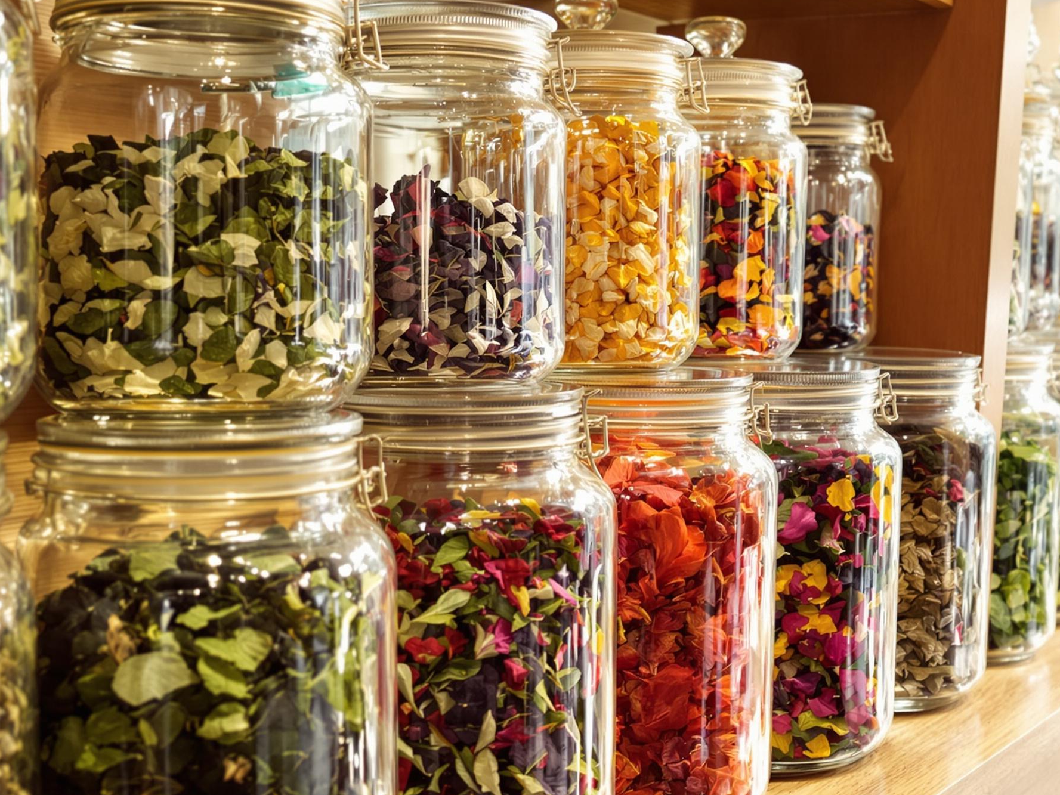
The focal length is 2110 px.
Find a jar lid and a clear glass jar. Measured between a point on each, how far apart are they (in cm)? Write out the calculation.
Jar lid: pixel (200, 454), depth ≈ 80.2 cm
Clear glass jar: pixel (689, 599), depth ≈ 102.5 cm
Offset across the image ≈ 21.5 cm
Depth offset = 102.5 − 80.2 = 22.3 cm
Total distance = √(offset across the image² + depth offset²) = √(21.5² + 22.3²) = 31.0 cm
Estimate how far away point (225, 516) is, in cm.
81.3
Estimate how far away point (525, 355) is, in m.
0.968
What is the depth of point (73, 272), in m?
0.827
